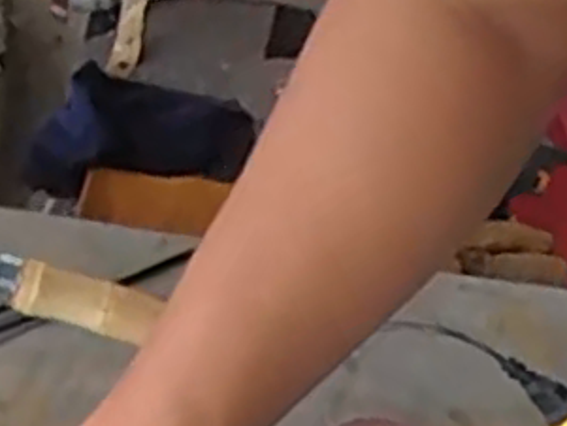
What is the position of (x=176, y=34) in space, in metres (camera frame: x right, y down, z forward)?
(-0.105, -0.175, 1.097)

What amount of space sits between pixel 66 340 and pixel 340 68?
0.345m

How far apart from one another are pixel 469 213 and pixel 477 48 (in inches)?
2.64

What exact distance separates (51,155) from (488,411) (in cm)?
44.1

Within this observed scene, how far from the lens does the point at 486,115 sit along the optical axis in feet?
1.319

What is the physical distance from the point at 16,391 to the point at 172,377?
0.298m

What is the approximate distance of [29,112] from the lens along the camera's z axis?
5.472 ft

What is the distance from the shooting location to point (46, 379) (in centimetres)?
66.6

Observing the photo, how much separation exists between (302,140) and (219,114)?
661 mm

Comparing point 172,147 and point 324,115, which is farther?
point 172,147

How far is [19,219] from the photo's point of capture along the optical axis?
717 mm

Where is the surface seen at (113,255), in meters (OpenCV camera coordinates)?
(-0.109, 0.027, 0.720)

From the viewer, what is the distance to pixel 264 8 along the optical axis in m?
1.127

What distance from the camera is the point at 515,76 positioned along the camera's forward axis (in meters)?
0.399

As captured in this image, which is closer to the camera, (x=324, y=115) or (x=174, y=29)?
(x=324, y=115)

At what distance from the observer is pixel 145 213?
0.983 meters

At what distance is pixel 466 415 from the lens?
678mm

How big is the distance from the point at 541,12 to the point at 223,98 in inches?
27.90

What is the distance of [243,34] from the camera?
112.6cm

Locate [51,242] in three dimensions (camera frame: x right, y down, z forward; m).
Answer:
(-0.148, 0.019, 0.714)
